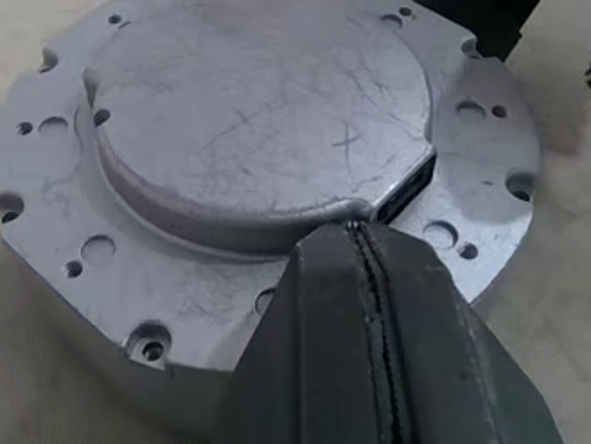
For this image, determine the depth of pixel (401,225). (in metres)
It's roughly 0.112 m from the lens.

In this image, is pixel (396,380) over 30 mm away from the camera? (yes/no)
Yes

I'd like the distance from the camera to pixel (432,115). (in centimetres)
It's 12.4 cm away.

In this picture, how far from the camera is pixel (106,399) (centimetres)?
Pixel (106,399) sits about 12.9 cm away.

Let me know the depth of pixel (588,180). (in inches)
I'd estimate 6.6 in.

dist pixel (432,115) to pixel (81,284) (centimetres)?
approx 6.6 cm

